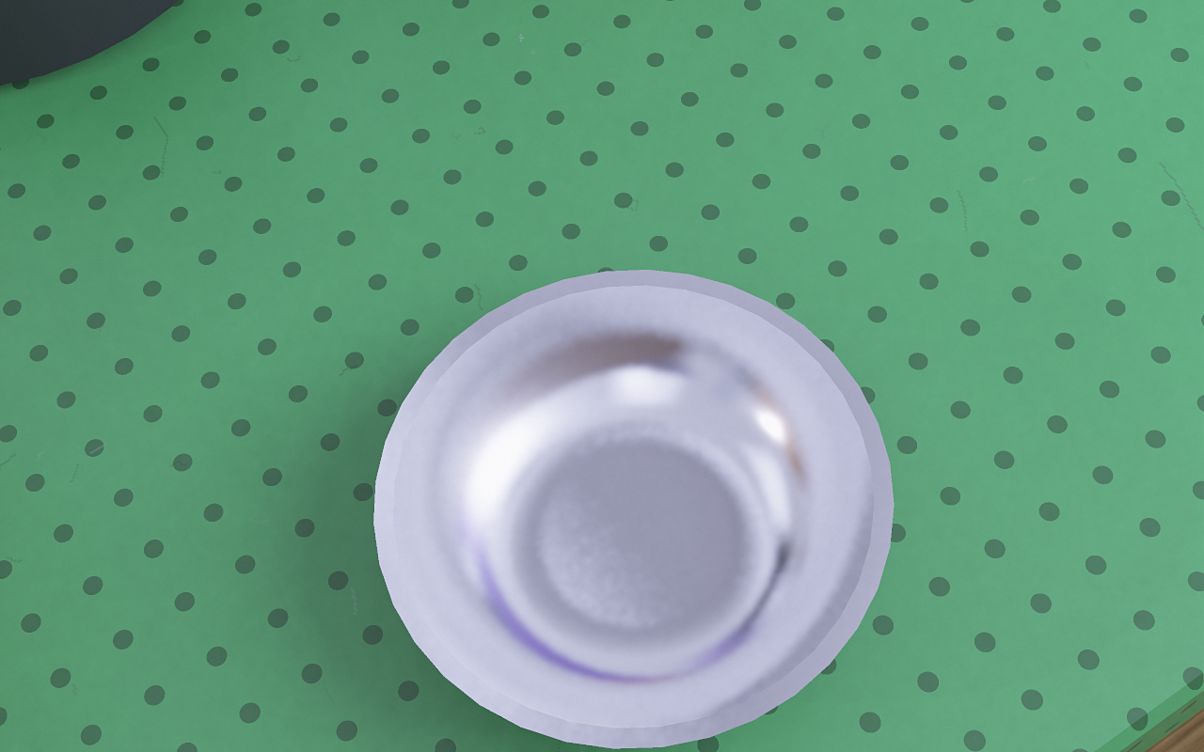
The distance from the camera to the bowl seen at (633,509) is 29 centimetres.
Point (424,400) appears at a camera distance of 28 centimetres.
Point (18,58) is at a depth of 33 centimetres.
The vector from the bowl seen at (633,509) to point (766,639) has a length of 3 centimetres.
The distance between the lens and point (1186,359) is 30 centimetres.
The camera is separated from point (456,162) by 33 centimetres.
